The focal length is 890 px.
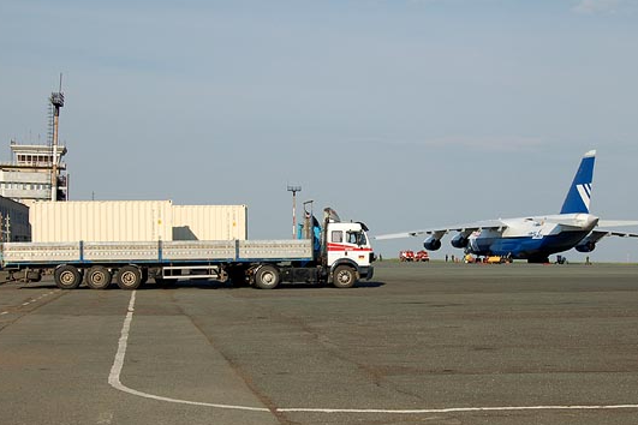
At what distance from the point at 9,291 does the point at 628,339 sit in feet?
86.1

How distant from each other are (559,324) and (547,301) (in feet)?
25.7

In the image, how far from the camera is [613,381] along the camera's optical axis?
11606 mm

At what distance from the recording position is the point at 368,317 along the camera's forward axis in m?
21.9

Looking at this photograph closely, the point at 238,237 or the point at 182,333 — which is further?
the point at 238,237

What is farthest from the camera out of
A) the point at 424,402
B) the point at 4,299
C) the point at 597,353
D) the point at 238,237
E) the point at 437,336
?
the point at 238,237

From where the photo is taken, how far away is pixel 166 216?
42578 millimetres

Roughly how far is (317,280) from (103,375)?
25.2 m

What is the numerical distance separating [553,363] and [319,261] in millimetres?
24169

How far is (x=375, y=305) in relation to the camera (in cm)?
2624

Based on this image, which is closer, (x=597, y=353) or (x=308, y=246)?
(x=597, y=353)

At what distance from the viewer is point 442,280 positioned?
4470 cm

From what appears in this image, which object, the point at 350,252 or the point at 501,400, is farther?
the point at 350,252

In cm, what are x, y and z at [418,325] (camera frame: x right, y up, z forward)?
(219, -249, 1950)

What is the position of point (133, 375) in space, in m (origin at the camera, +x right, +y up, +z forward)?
(-2.50, -2.20, 11.95)

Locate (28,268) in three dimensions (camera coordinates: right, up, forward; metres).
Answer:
(-11.81, -2.27, 35.90)

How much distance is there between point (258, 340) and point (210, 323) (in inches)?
163

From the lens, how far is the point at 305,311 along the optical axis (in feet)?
79.8

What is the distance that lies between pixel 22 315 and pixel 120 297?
877 centimetres

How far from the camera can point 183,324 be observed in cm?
2034

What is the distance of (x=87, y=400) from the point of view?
987 centimetres

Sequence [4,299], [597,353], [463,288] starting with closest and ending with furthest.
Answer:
[597,353]
[4,299]
[463,288]

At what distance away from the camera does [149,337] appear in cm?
1718
